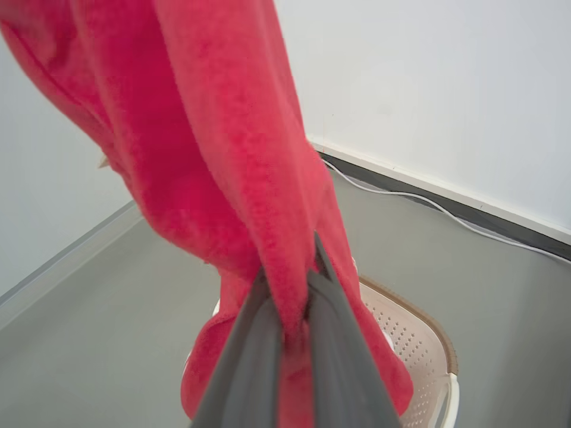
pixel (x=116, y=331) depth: 46.4 cm
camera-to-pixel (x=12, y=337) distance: 46.0 cm
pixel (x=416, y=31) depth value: 46.6 cm
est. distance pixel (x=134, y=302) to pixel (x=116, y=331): 5.2 cm
